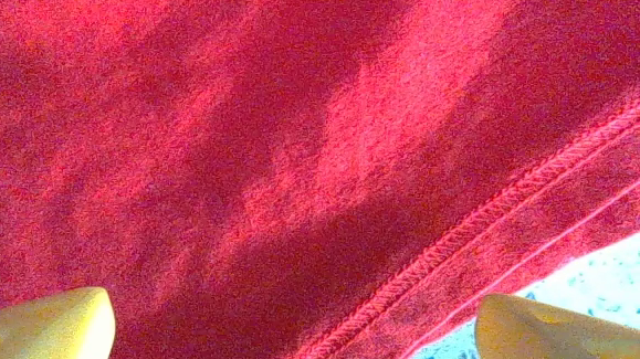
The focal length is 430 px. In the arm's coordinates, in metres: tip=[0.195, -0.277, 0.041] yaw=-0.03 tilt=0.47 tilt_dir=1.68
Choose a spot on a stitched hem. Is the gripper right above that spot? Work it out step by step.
Stitched hem: at (463, 235)
Going straight down, the gripper lands at: (299, 281)
Error right in the picture: about 0.044 m
Error up in the picture: about 0.014 m
Picture right, in the arm's axes = (cos(yaw), sin(yaw)) = (cos(-0.03), sin(-0.03)) = (1.000, -0.030)
Picture up, in the arm's axes = (-sin(yaw), cos(yaw)) = (0.030, 1.000)
Move = error right * picture right + error up * picture up = 0.044 * (1.000, -0.030) + 0.014 * (0.030, 1.000) = (0.044, 0.013) m
Target = tip + move = (0.195, -0.277) + (0.044, 0.013) = (0.239, -0.264) m
Distance to move = sqrt(0.044^2 + 0.013^2) = 0.046 m
Lined up (within 0.02 m)? 0.046 >= 0.02, so no
